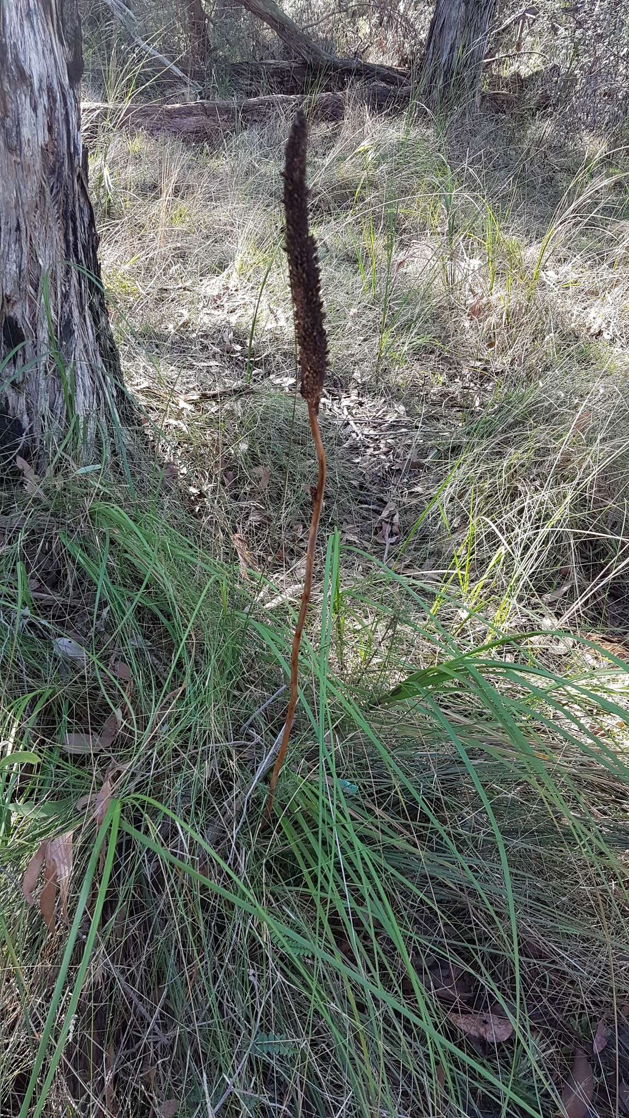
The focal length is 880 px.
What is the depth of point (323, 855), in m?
1.59
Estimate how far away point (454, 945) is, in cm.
164.5
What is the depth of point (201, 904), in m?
1.59
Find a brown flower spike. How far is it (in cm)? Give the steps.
Pixel: (311, 376)
Edge pixels: (266, 812), (300, 113)
Apparent size = sqrt((300 - 266)^2 + (812 - 113)^2) = 700 px
Real size: about 82.7 cm
Distance from the camera = focal length * real size / apparent size = 880 * 82.7 / 700 = 104.0 cm
